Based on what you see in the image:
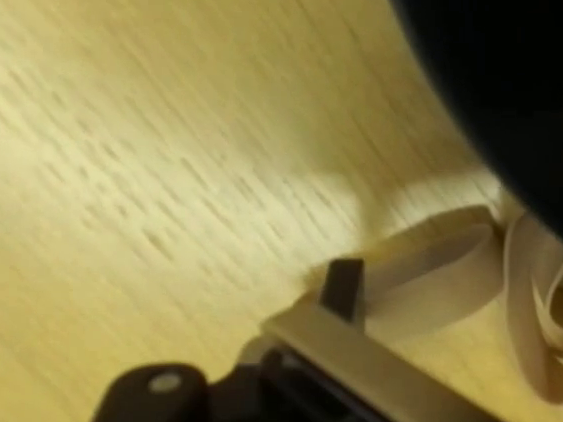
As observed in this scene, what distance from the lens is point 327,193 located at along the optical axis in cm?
17.6

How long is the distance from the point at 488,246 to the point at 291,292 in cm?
5.3

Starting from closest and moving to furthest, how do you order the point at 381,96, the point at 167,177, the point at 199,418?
the point at 199,418 → the point at 381,96 → the point at 167,177

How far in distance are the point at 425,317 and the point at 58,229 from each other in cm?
9.5

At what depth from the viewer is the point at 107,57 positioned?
17.5cm

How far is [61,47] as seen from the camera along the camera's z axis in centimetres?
17.7

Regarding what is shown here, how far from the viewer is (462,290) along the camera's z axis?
165 mm

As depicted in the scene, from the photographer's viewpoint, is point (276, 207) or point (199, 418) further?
point (276, 207)

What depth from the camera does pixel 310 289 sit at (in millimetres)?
188

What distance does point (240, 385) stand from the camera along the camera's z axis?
11.6 cm

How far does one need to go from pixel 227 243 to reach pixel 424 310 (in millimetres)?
53

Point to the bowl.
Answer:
[472, 40]

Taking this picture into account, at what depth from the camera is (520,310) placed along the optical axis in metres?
0.171

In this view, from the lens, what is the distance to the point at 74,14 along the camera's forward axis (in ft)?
0.566

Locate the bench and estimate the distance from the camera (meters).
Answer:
(80, 120), 0.184 meters

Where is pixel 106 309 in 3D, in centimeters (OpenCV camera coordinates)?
(-4.4, 2.6, 20.5)

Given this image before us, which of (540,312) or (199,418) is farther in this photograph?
(540,312)

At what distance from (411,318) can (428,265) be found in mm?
13

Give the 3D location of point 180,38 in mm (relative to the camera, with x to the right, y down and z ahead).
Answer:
(-22, -38, 169)
